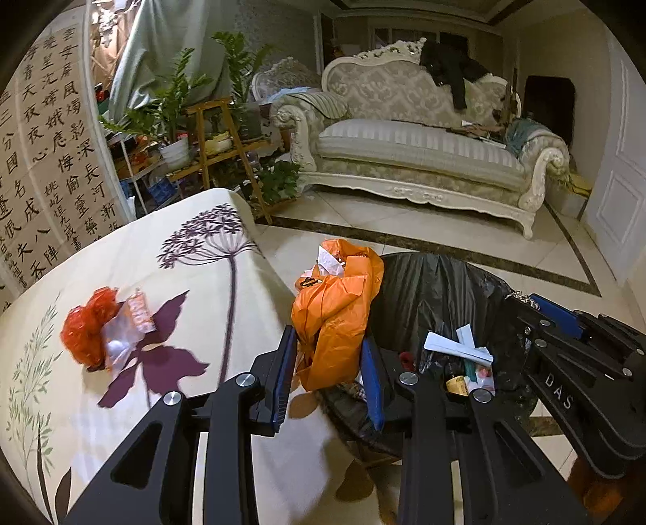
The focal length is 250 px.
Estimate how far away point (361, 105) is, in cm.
159.9
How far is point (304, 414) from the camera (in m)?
0.123
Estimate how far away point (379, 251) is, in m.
1.193
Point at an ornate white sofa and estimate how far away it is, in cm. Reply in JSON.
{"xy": [420, 145], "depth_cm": 114.6}
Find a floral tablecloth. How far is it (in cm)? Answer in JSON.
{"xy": [194, 307], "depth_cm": 18.4}
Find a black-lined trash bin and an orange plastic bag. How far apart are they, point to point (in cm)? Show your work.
Black-lined trash bin: at (428, 279), depth ≈ 32.8 cm
Orange plastic bag: at (337, 307), depth ≈ 10.8 cm
Offset in the image plane ≈ 13.9 cm
Depth offset = 32.8 - 10.8 = 22.0 cm
Straight-line distance = √(offset in the image plane² + depth offset²) = √(13.9² + 22.0²) = 26.0 cm
